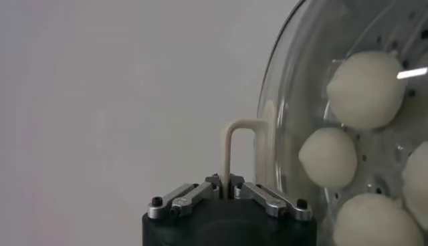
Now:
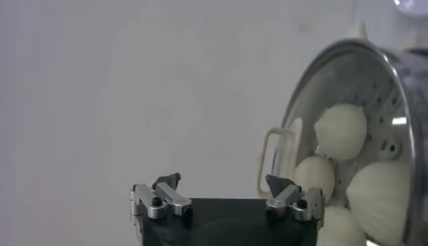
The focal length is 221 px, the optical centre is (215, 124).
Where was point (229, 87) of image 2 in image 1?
[202, 57]
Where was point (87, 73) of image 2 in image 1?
[20, 68]
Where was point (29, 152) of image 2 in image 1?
out of view
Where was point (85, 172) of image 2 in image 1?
[50, 188]
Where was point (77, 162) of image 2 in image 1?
[37, 178]
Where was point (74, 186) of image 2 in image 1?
[40, 206]
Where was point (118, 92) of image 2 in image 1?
[67, 86]
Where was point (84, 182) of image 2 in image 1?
[52, 199]
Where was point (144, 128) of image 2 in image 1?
[109, 124]
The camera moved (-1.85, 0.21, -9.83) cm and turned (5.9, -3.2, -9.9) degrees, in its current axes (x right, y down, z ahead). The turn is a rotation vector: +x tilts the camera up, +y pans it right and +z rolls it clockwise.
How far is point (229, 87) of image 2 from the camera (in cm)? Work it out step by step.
Match in image 1: (202, 57)
Lens distortion: small
Without the rotation = (202, 57) rotated by (-5.9, 3.2, 9.9) degrees = (224, 81)
Parallax in y = 81 - 87 = -6 px, too small to triangulate
Depth ~ 61.2 cm
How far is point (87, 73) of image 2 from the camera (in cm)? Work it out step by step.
Match in image 1: (20, 68)
Lens distortion: small
Without the rotation = (20, 68) rotated by (-5.9, 3.2, 9.9) degrees = (55, 64)
Parallax in x = 55 - 87 = -32 px
Pixels from centre = 55 - 215 = -160 px
Depth = (focal length * move right - pixels from centre * move ahead) / parallax = (221 * (-1.85) - (-160) * (-9.83)) / (-32) = (-408.85 - 1572.8) / (-32) = -1981.65 / (-32) = 61.9 cm
